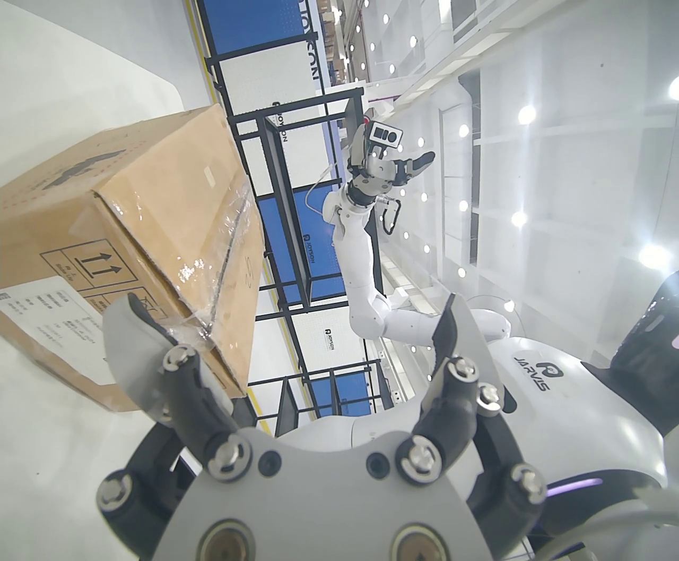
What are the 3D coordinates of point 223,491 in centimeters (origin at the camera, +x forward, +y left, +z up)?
(5.3, 2.2, -4.5)

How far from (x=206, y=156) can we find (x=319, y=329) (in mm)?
3382

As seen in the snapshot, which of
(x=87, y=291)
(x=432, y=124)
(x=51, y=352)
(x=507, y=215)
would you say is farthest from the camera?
(x=432, y=124)

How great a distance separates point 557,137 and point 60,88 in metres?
4.689

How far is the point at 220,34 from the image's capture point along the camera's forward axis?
2311mm

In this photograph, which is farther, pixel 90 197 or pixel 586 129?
pixel 586 129

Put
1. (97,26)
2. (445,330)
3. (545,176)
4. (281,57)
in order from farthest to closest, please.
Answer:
(545,176), (281,57), (97,26), (445,330)

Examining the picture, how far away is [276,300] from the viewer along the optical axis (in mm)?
3339

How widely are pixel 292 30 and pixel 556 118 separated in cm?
338.2

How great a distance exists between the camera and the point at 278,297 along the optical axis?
322.9 cm

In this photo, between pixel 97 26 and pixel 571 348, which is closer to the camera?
pixel 97 26

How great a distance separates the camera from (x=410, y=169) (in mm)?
432

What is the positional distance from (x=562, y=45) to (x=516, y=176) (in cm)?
164.5

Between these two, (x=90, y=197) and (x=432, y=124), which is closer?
(x=90, y=197)

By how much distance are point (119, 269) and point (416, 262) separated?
643.6cm

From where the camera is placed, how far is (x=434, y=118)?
15.515 ft

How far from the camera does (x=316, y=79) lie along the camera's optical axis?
8.128 ft

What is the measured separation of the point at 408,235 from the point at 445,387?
6.569m

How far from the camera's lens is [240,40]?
7.663ft

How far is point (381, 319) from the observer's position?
644mm

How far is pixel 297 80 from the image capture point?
8.123 feet

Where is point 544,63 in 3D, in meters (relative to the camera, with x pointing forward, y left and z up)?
(2.917, -2.820, 2.834)

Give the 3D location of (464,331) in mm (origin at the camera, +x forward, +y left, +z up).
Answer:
(98, -55, -18)
